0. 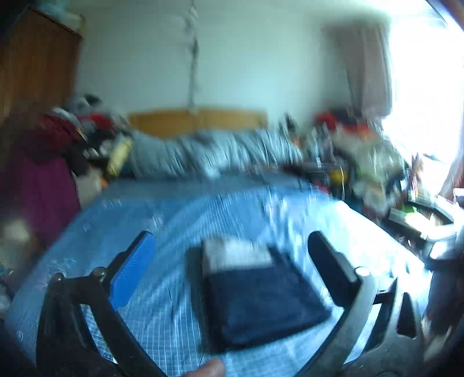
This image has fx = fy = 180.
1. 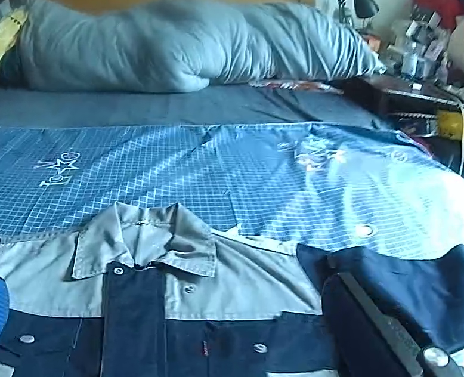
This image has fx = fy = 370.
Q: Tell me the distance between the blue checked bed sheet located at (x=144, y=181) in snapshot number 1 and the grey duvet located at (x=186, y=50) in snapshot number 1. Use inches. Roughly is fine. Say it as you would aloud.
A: twenty-four inches
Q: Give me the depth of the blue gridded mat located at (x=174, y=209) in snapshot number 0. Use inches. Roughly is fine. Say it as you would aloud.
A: thirty-one inches
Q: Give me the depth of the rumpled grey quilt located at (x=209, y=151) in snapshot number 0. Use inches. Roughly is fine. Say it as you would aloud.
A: forty-six inches
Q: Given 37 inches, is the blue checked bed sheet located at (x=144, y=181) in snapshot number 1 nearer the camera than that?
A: yes
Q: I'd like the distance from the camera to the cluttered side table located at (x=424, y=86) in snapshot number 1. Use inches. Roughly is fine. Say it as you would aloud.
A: fifty-three inches
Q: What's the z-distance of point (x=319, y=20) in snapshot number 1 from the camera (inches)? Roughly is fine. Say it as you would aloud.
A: fifty inches
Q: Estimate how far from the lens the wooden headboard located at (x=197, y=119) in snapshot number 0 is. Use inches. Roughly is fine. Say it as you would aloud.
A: sixty-four inches
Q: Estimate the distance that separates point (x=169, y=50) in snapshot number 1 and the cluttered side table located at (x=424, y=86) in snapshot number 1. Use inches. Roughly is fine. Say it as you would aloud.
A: forty-one inches
